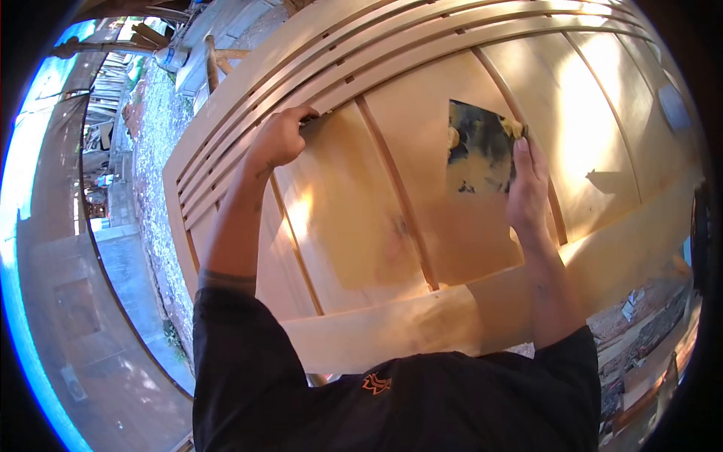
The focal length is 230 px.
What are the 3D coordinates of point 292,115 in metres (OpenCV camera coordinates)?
(-0.085, -0.161, 0.276)

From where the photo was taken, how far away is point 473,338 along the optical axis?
30.2 cm

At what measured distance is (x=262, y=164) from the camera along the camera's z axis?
0.799ft

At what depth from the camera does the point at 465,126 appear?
0.22m

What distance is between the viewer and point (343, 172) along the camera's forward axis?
0.36m

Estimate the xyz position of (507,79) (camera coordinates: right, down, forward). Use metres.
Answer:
(0.228, -0.234, 0.233)

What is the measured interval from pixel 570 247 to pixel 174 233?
104.9 centimetres

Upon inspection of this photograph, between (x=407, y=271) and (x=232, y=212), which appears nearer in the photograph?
(x=232, y=212)

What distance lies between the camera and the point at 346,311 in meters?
0.40

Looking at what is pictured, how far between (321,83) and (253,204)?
26.7cm

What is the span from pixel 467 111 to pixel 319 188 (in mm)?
263

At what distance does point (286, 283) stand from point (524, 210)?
16.83 inches

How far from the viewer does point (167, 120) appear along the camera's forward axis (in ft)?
9.02

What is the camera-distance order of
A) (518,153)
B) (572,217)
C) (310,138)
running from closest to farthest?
(518,153), (572,217), (310,138)

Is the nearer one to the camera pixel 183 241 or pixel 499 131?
pixel 499 131

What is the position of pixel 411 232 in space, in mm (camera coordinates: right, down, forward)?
(83, -4, 338)

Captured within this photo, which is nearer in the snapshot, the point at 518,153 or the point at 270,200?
the point at 518,153

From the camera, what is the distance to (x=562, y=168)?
22.3 cm

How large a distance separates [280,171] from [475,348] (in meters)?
0.47

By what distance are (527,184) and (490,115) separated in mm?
88

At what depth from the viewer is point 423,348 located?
0.34 metres

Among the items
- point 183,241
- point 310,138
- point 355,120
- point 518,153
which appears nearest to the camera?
point 518,153

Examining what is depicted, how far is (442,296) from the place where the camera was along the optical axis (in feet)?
1.04
